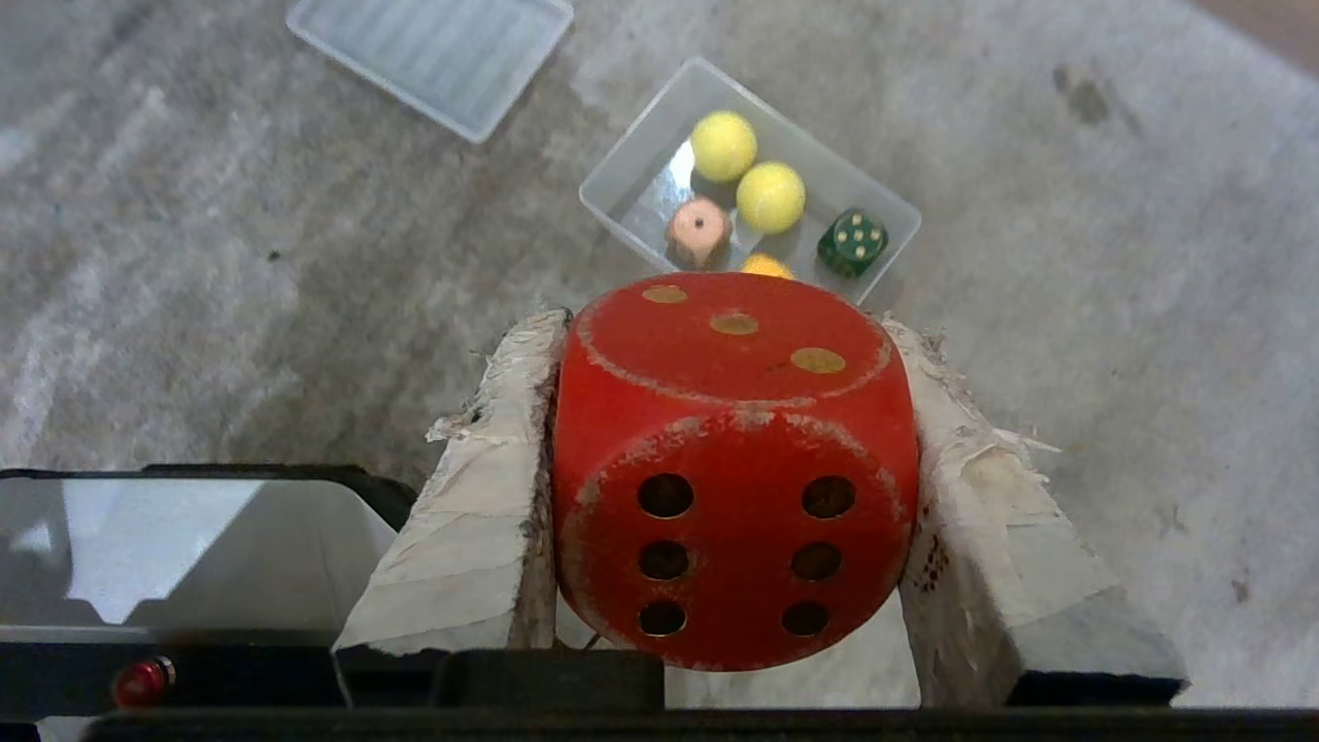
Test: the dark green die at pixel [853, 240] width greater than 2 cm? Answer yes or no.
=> yes
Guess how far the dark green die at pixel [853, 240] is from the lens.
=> I'd estimate 60.9 cm.
